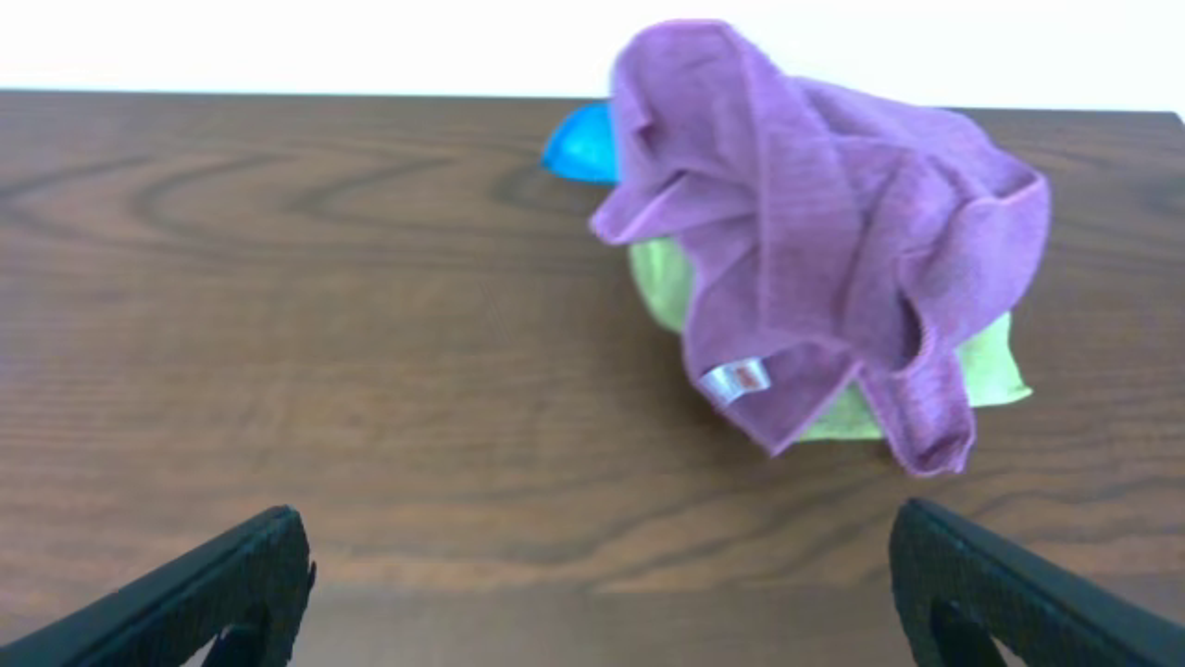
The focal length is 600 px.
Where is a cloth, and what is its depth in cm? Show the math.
Pixel: (854, 219)
Edges: (616, 187), (981, 329)
Apparent span = √((981 − 616)² + (329 − 187)²) = 392 px
Physical span ≈ 19.2 cm
Distance = focal length × physical span ÷ apparent span = 600 × 19.2 ÷ 392 = 29.4 cm
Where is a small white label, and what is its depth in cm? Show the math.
Pixel: (737, 378)
Edges: (708, 391), (763, 369)
Apparent span = √((763 − 708)² + (391 − 369)²) = 59 px
Physical span ≈ 3.2 cm
Distance = focal length × physical span ÷ apparent span = 600 × 3.2 ÷ 59 = 32.5 cm
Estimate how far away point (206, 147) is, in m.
0.417
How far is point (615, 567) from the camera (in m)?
0.305
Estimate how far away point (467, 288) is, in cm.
37.5
